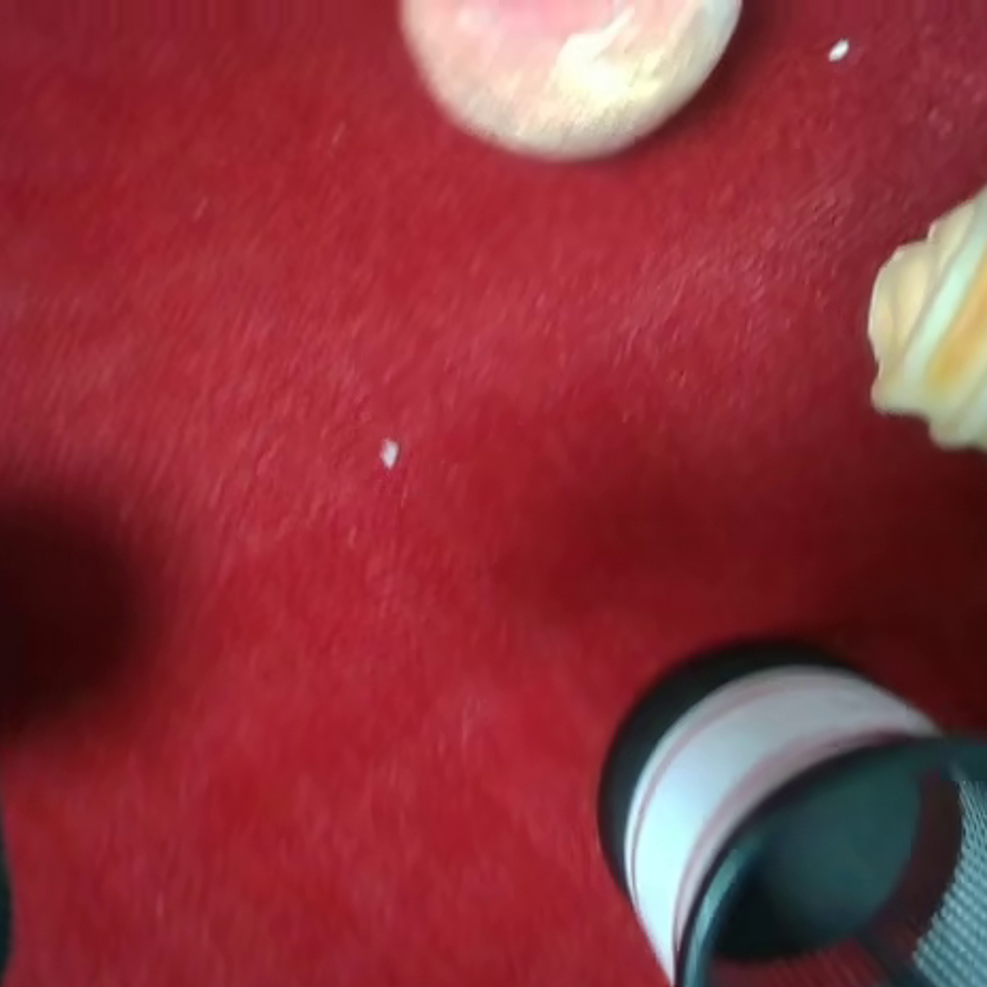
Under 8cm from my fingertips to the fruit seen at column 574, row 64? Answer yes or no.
No
